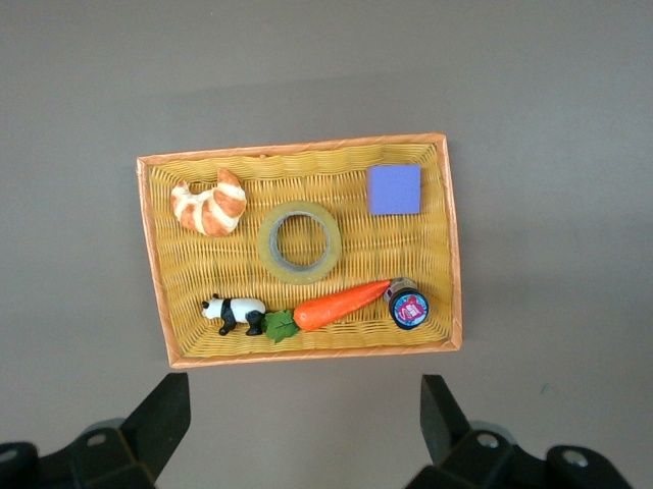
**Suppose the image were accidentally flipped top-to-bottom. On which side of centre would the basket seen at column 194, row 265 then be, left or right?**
left

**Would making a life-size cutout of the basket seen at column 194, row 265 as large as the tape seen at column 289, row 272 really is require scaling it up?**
no

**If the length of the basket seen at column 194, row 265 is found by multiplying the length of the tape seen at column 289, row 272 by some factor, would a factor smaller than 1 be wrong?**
yes

